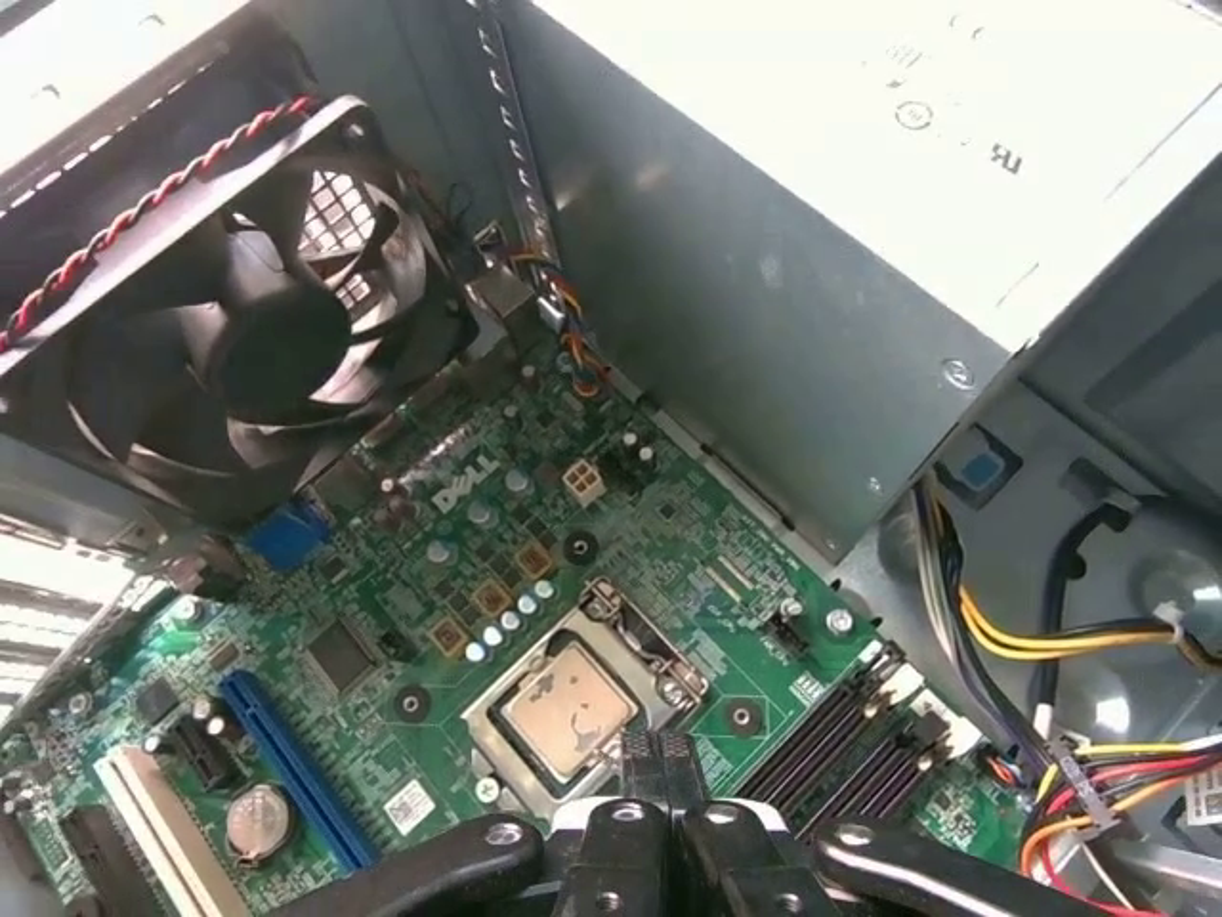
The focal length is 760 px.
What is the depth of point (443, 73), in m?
0.193
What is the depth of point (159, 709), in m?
0.253
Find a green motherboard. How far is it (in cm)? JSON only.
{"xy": [503, 505], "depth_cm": 26.7}
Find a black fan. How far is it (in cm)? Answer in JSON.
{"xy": [239, 362], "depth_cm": 17.4}
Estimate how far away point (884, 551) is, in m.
0.258
